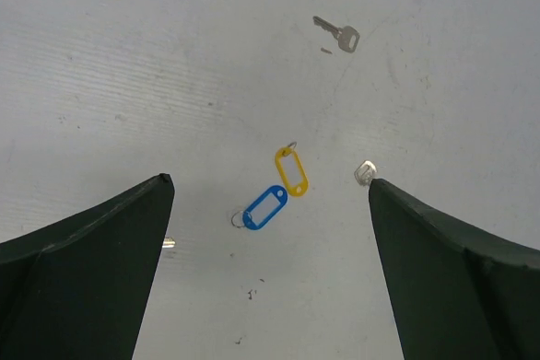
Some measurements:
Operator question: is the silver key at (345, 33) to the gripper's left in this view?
no
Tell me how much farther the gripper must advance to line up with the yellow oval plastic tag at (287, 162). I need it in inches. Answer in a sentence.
Projected onto the approach axis, the distance from the fingertips to the yellow oval plastic tag at (287, 162) comes to 4.6 in.
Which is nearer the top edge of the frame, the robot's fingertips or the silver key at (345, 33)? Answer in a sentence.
The silver key at (345, 33) is closer to the top edge than the robot's fingertips.
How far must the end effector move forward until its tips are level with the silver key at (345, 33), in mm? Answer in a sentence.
In the pointing direction, the distance still to close between the jaws and the silver key at (345, 33) is 227 mm.
